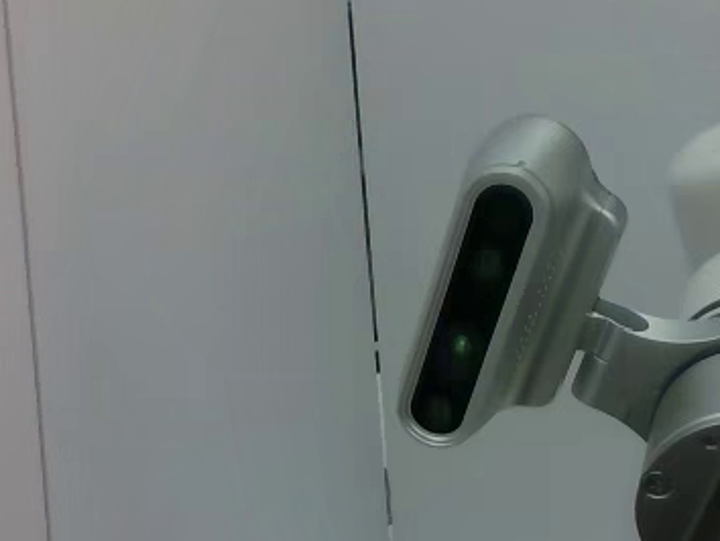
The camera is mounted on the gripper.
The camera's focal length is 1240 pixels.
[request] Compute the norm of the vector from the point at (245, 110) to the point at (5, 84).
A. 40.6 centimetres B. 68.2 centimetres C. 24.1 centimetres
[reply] C
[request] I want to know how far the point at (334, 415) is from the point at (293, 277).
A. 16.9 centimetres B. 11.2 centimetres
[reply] B
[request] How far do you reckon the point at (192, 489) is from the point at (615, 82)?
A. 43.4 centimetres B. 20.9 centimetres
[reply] A
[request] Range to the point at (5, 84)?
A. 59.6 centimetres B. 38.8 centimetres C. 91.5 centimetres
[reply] A
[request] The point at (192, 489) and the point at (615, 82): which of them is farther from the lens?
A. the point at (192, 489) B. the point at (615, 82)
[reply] B
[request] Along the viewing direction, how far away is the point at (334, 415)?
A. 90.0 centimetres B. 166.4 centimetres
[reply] A
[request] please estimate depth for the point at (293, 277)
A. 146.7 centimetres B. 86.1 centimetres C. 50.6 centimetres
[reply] B
